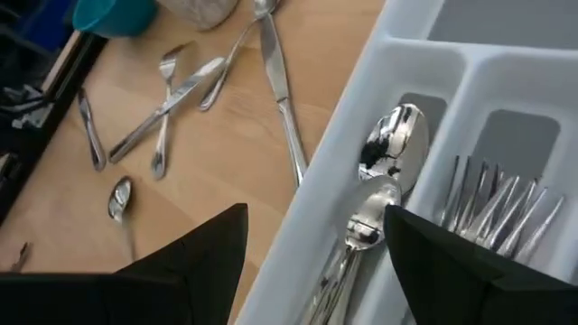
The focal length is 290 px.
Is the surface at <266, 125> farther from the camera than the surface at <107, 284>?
yes
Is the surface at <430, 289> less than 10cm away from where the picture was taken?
yes
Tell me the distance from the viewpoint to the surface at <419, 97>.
Roughly 19.8cm.
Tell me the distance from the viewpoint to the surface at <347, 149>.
18.9cm, roughly.
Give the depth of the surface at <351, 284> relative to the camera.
Estimated at 18.8cm.
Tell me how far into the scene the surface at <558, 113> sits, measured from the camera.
It's roughly 16.0cm from the lens.
